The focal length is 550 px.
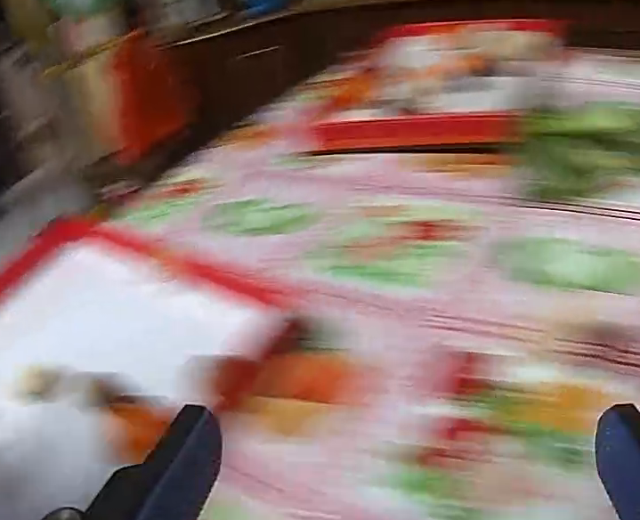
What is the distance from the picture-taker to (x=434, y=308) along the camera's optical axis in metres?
0.29

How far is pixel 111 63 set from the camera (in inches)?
54.78

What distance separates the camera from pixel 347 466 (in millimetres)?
225

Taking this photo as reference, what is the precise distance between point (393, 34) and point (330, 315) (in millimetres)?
477

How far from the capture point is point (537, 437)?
20.9 centimetres

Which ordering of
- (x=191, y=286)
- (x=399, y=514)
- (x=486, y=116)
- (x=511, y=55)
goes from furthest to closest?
(x=511, y=55) → (x=486, y=116) → (x=191, y=286) → (x=399, y=514)

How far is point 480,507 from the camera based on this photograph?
0.628 feet

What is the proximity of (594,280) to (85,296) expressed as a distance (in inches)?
13.39

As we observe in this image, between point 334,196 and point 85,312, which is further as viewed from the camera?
point 334,196

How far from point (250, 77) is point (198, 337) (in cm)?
133.1

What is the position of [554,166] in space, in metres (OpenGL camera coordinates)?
(0.166, 0.068, -0.363)

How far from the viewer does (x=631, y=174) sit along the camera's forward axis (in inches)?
13.55

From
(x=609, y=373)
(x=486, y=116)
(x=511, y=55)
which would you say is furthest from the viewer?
(x=511, y=55)

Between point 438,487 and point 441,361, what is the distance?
0.07 m

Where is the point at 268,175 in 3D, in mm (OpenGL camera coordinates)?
(-46, 73, -478)

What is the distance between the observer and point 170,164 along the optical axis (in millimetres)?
1470

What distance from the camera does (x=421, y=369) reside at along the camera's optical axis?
25.8 cm

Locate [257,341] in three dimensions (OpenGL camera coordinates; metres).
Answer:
(-0.032, -0.041, -0.276)

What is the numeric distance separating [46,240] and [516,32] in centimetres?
53.3

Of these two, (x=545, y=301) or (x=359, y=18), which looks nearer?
(x=545, y=301)

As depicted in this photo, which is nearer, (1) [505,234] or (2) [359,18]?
(1) [505,234]

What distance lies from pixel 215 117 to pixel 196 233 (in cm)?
125.4

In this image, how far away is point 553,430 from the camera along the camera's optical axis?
209 millimetres
